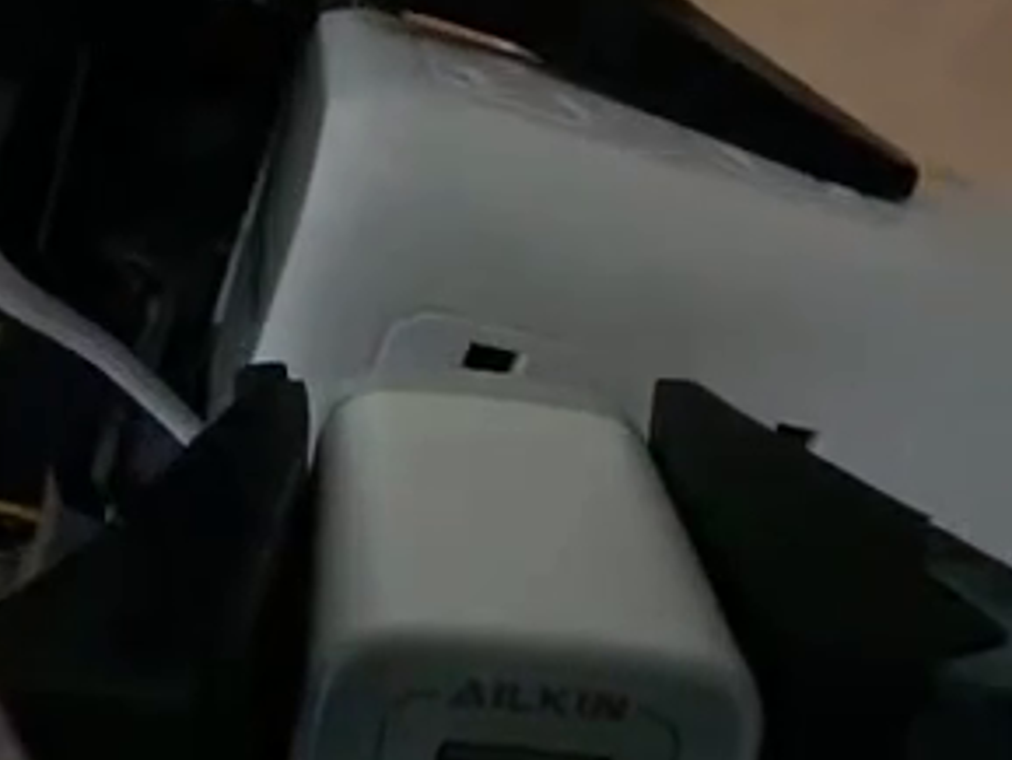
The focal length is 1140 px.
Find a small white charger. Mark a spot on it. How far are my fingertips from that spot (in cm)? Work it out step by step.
Where the fingertips would meet: at (470, 433), depth ≈ 11.0 cm
Small white charger: at (516, 642), depth ≈ 6.7 cm
Forward = object depth − fingertip depth = 6.7 − 11.0 = -4.3 cm
Right of the fingertips ≈ -0.1 cm
Down from the fingertips ≈ 0.5 cm
Total distance = √(forward² + right² + down²) = √((-4.3)² + (-0.1)² + 0.5²) = 4.3 cm
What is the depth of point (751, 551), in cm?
7.5
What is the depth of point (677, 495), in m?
0.084
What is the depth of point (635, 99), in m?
0.134
